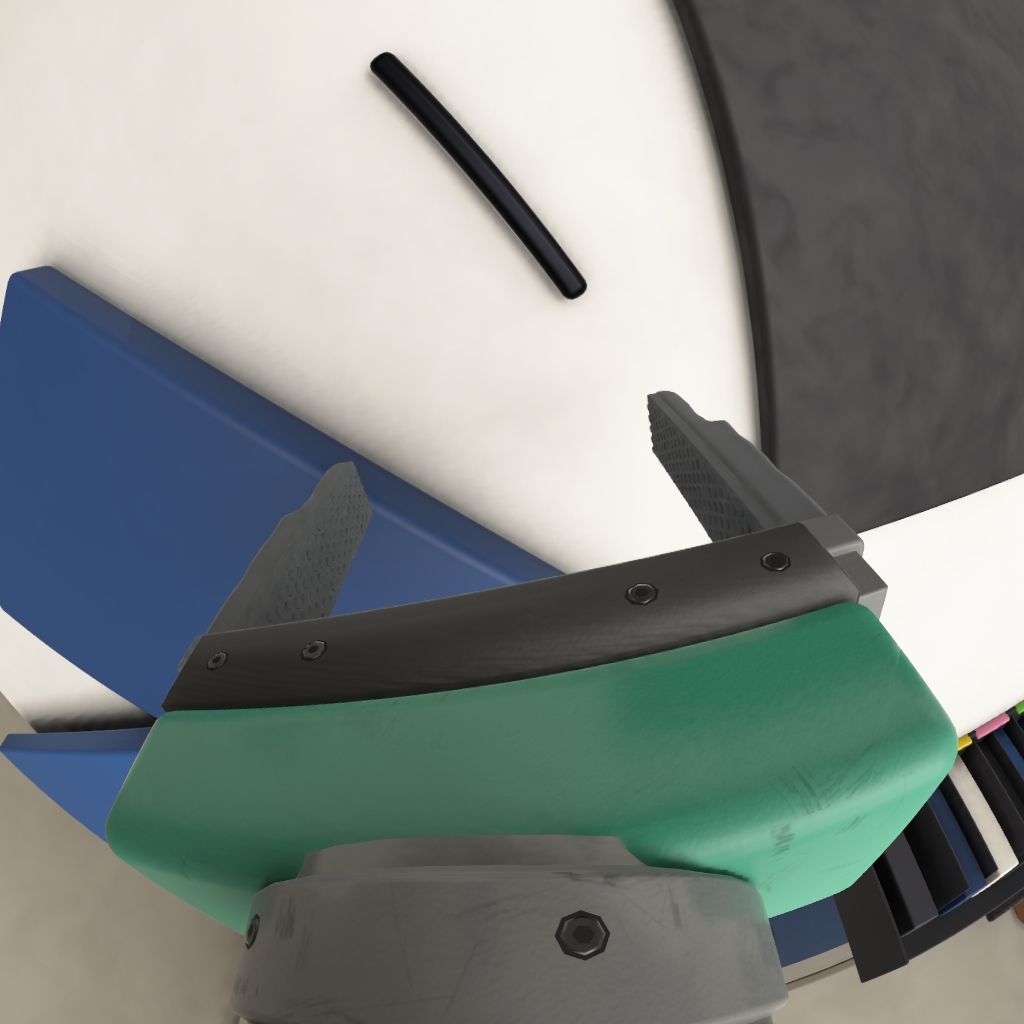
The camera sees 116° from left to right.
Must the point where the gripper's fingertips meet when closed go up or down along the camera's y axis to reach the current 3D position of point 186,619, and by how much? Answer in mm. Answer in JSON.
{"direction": "down", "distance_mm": 88}

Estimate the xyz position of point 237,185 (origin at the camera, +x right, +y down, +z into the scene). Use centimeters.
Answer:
(-13.4, -15.9, 18.5)

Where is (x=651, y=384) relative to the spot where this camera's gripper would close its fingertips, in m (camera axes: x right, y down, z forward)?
(0.073, -0.043, 0.058)

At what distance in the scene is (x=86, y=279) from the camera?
197 millimetres

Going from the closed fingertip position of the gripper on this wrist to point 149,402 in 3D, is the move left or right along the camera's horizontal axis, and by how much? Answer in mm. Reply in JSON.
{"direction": "left", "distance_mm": 174}

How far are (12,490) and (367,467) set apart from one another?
0.260 meters

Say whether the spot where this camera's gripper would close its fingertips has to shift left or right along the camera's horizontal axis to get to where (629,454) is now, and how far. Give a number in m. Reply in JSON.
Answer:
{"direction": "right", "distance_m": 0.065}

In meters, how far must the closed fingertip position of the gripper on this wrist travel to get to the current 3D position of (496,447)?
0.075

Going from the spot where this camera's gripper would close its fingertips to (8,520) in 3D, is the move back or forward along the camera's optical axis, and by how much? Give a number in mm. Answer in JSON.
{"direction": "forward", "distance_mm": 45}

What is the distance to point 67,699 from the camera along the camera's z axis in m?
0.384

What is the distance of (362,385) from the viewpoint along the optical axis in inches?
9.44

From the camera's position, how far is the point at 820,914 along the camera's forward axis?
3.485ft

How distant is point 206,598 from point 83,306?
0.597 feet

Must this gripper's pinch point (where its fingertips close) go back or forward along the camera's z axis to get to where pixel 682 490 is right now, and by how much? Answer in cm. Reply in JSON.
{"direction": "back", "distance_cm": 3.4}

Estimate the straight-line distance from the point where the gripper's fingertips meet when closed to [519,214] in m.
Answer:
0.107

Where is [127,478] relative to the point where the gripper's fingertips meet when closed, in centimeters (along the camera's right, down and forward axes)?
(-20.5, 0.3, 3.4)

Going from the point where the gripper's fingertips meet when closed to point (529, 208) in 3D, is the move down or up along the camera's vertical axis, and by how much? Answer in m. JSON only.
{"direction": "up", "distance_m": 0.110}

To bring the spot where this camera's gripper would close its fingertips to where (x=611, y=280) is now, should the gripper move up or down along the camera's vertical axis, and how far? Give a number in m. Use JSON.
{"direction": "up", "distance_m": 0.088}

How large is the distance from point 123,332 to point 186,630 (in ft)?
0.607

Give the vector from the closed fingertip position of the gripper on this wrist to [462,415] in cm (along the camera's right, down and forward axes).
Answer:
(-2.1, -2.7, 6.5)
